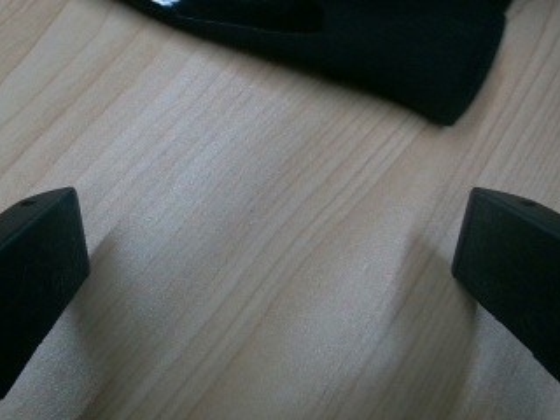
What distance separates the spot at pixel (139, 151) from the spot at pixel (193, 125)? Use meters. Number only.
0.017
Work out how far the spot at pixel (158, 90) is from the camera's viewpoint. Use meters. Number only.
0.113
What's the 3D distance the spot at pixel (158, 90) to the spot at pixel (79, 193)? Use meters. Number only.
0.039
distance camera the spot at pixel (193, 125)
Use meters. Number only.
0.109
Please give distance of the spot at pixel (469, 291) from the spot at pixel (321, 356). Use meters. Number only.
0.039
